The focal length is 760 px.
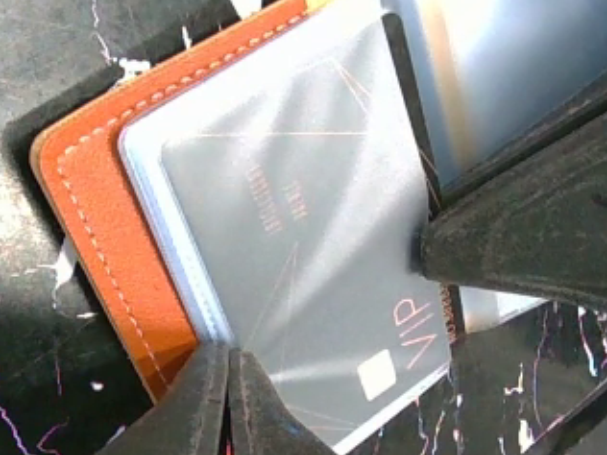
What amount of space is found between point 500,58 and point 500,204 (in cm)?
3.1

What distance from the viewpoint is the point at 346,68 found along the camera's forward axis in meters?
0.141

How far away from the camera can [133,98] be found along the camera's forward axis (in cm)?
12.4

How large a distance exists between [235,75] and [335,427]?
82 mm

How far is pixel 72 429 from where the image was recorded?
133 millimetres

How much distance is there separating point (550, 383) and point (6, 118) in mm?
199

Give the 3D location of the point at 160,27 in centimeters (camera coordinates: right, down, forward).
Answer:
(-2.5, -3.5, 13.3)

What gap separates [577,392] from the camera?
0.880 ft

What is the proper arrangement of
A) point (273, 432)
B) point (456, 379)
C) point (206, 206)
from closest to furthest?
point (273, 432) < point (206, 206) < point (456, 379)

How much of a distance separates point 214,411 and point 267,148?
0.169 ft

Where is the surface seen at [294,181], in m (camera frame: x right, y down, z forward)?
(-0.002, -0.008, 0.141)

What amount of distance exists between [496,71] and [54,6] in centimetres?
8.7

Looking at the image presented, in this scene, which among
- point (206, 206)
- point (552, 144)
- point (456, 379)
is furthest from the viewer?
point (456, 379)

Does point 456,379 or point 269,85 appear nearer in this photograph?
point 269,85

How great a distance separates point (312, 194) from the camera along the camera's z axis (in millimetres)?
144

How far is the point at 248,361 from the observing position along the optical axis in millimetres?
130

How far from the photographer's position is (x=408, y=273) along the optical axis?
0.538ft

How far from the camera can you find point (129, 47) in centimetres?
12.9

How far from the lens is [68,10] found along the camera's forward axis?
12.1 centimetres

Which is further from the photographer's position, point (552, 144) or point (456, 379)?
point (456, 379)

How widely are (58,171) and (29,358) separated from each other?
0.033m

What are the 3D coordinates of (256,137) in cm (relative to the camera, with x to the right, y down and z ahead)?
(-0.9, -1.6, 13.5)
